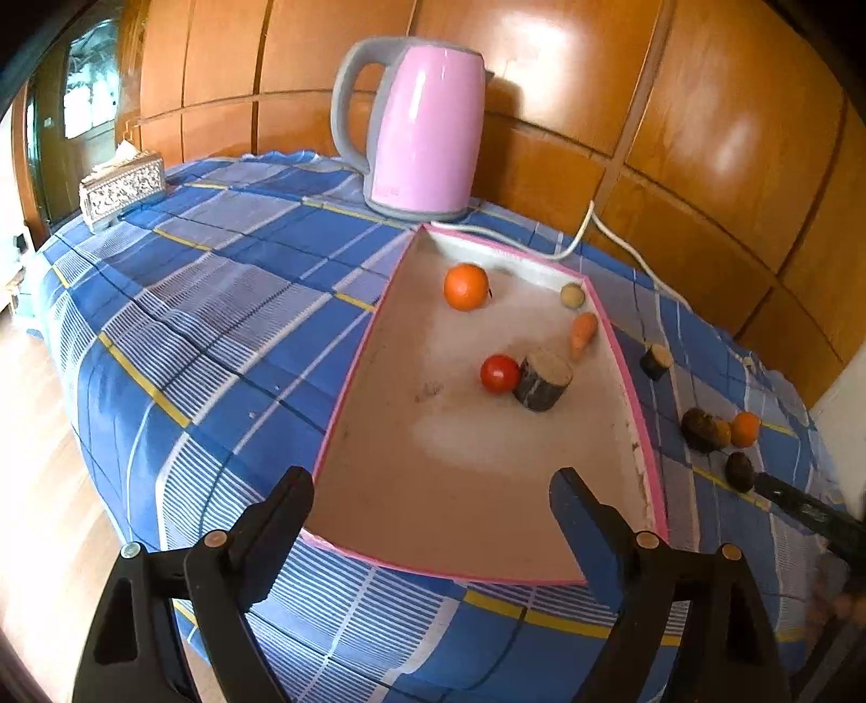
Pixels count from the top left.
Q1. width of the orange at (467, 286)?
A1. approximately 3.5cm

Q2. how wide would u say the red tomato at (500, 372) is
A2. approximately 2.5cm

